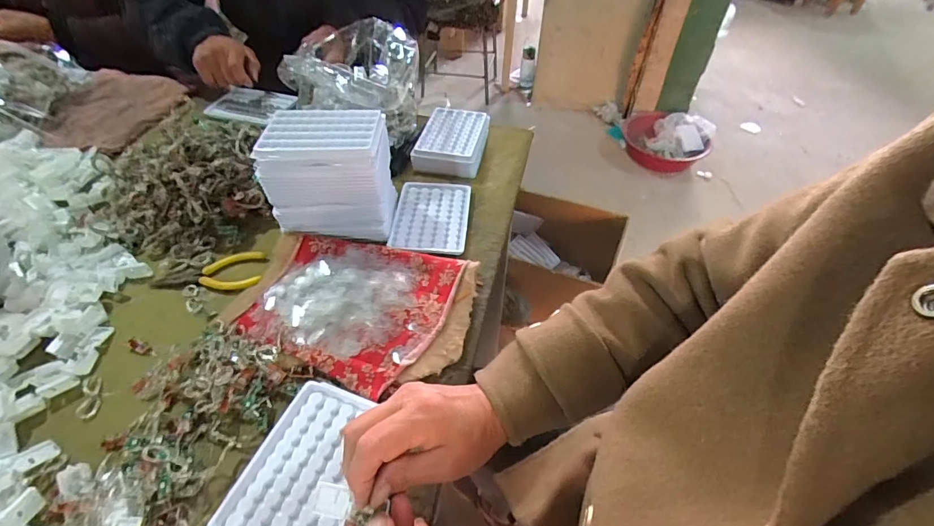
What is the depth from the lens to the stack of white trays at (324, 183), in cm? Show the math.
Opposite edges: (255, 176), (391, 176)
Physical size across the line of sight ≈ 16.1 cm
Apparent size = 391 - 255 = 136 px
Focal length ≈ 430 px
Distance = focal length × physical size / apparent size = 430 × 16.1 / 136 = 50.9 cm
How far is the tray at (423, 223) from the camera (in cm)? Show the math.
Opposite edges: (393, 218), (469, 218)
Physical size across the line of sight ≈ 9.8 cm
Apparent size = 469 - 393 = 76 px
Distance = focal length × physical size / apparent size = 430 × 9.8 / 76 = 55.4 cm
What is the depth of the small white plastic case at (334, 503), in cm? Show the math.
Opposite edges: (311, 502), (352, 502)
Physical size across the line of sight ≈ 2.8 cm
Apparent size = 352 - 311 = 41 px
Distance = focal length × physical size / apparent size = 430 × 2.8 / 41 = 29.4 cm
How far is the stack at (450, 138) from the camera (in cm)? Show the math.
Opposite edges: (417, 139), (485, 147)
Physical size across the line of sight ≈ 10.2 cm
Apparent size = √((485 - 417)² + (147 - 139)²) = 68 px
Distance = focal length × physical size / apparent size = 430 × 10.2 / 68 = 64.5 cm
